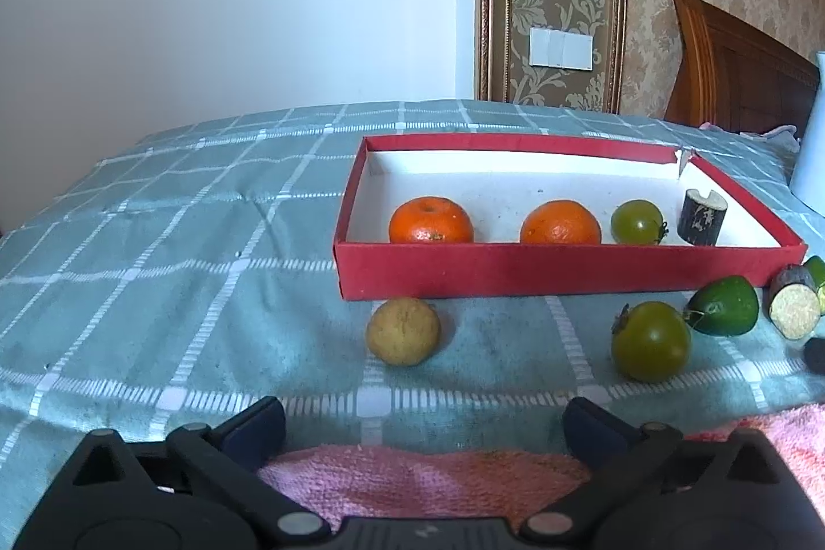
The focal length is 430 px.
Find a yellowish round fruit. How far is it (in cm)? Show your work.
Pixel: (403, 331)
Edge pixels: (365, 332), (441, 332)
Span in pixels = 441 - 365 = 76 px
True span ≈ 3.1 cm
Distance = focal length · true span / span in pixels = 430 · 3.1 / 76 = 17.5 cm
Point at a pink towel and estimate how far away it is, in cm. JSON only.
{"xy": [426, 480], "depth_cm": 11.6}
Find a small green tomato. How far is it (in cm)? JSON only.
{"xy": [637, 221], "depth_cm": 23.8}
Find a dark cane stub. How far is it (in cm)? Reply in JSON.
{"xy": [701, 218], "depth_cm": 25.0}
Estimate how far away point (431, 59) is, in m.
0.83
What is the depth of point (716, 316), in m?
0.18
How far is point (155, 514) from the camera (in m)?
0.05
